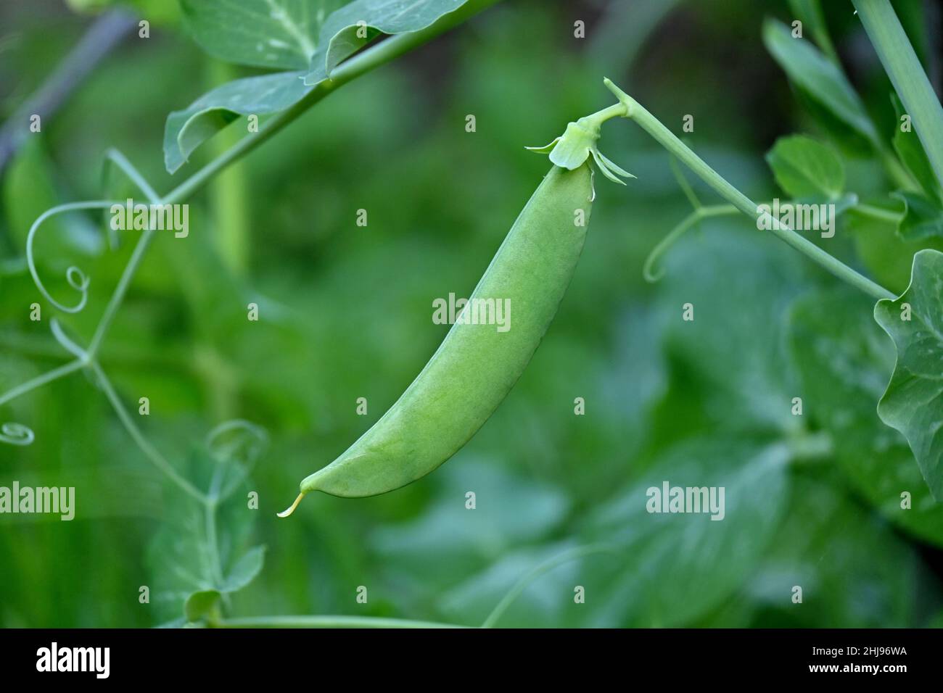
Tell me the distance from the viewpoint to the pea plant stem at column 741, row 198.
It's 18.9 centimeters away.

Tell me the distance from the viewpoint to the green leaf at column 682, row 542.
It's 29.0 centimeters away.

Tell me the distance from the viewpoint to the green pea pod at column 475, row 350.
It's 19.2 centimeters away.

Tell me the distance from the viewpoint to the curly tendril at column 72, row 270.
It's 25.4 centimeters away.

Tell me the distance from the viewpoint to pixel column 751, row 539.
It's 28.0 centimeters away.

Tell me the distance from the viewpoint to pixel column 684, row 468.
It's 29.6 centimeters away.

